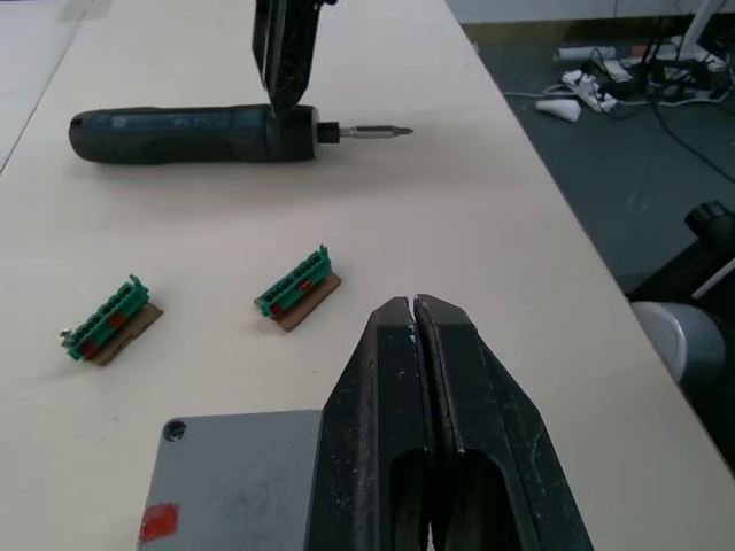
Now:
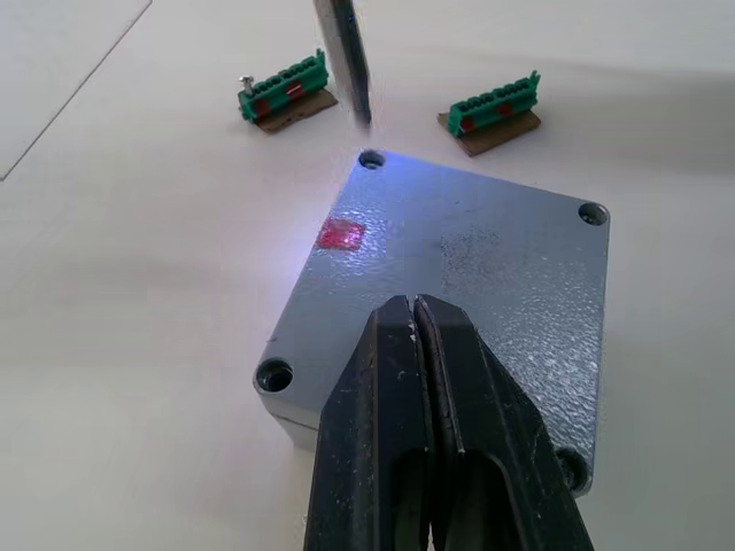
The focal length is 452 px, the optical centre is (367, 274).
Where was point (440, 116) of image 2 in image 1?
[255, 302]
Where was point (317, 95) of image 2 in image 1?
[142, 312]
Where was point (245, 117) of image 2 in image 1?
[75, 358]
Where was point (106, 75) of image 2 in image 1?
out of view
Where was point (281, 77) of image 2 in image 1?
[101, 314]
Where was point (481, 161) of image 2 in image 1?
[298, 331]
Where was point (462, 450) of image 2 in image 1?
on the gripper
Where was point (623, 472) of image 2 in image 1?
out of view
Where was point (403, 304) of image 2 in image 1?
on the gripper
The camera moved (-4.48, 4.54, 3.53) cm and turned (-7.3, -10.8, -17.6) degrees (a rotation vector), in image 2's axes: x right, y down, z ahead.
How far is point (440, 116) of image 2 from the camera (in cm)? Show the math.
Same point in image 1: (255, 302)
Lens distortion: small
Corrected for the turn = (255, 302) rotated by (7.3, 10.8, 17.6) degrees = (347, 224)
Parallax in y = 224 - 116 = 108 px
Pixels from centre = 224 - 274 = -50 px
Depth = (focal length * move down - pixels from centre * move ahead) / parallax = (452 * 4.54 - (-50) * 3.53) / 108 = (2052.08 - (-176.5)) / 108 = 2228.58 / 108 = 20.6 cm
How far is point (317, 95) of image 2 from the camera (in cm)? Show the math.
Same point in image 1: (142, 312)
Lens distortion: small
Corrected for the turn = (142, 312) rotated by (7.3, 10.8, 17.6) degrees = (246, 202)
Parallax in y = 202 - 95 = 107 px
Pixels from centre = 202 - 274 = -72 px
Depth = (focal length * move down - pixels from centre * move ahead) / parallax = (452 * 4.54 - (-72) * 3.53) / 107 = (2052.08 - (-254.16)) / 107 = 2306.24 / 107 = 21.6 cm
